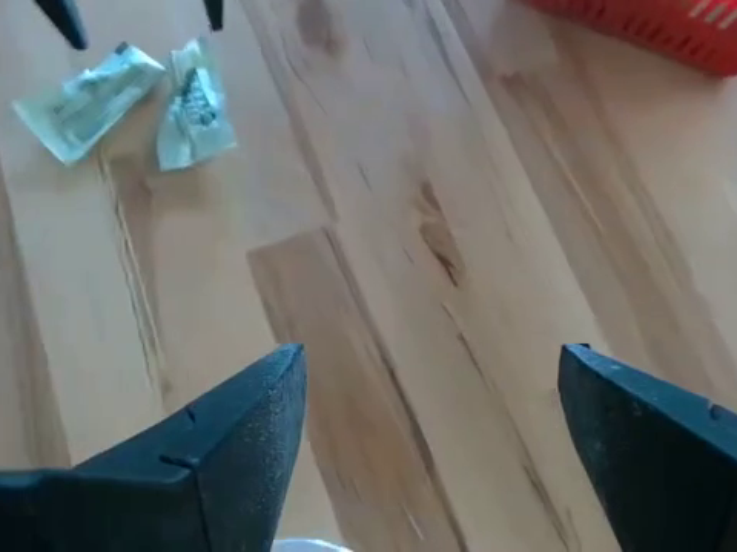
- gripper centering move for the small square red plastic bin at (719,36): Right 0.138 meters, up 0.080 meters.
- vertical aim offset for the packet at (71,114), gripper frame: Up 0.046 meters.
- TCP to the packet at (71,114) along tool axis: 0.137 meters.
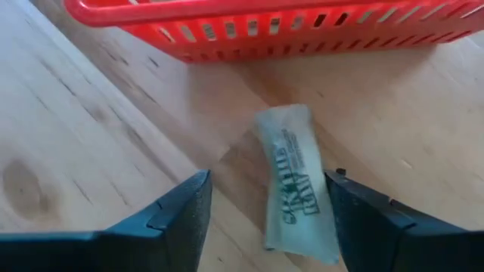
- gripper centering move for the packet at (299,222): Right 0.011 meters, down 0.010 meters.
- vertical aim offset for the small square red plastic bin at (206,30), gripper frame: Up 0.060 meters.
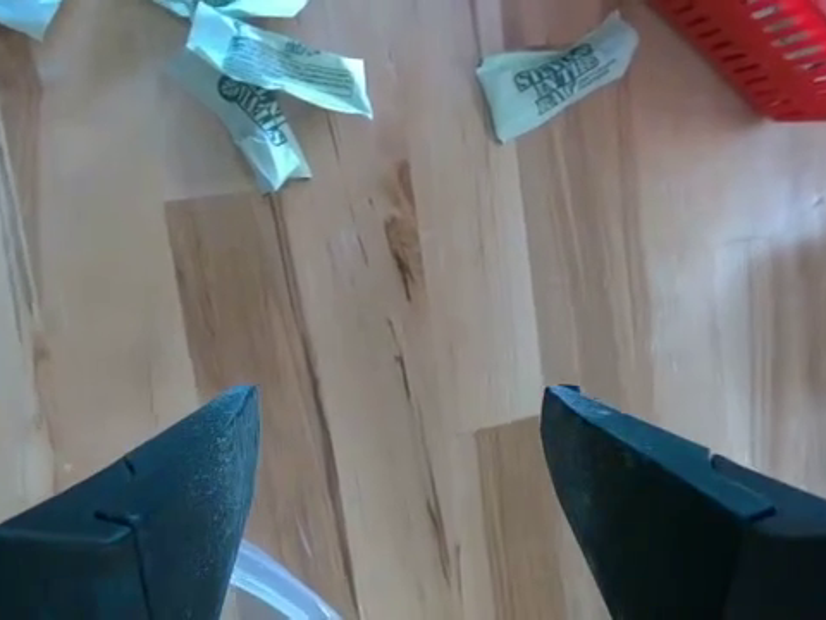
- gripper centering move for the packet at (536,83): Right 0.058 meters, up 0.062 meters.
- vertical aim offset for the small square red plastic bin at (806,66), gripper frame: Up 0.068 meters.
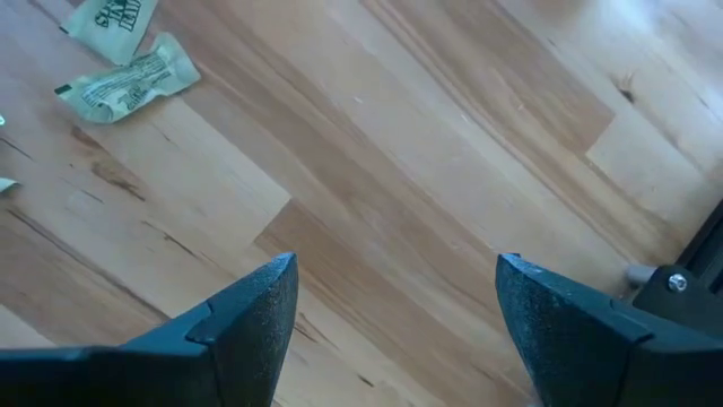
- gripper centering move for the packet at (106,95): Left 0.142 meters, up 0.043 meters.
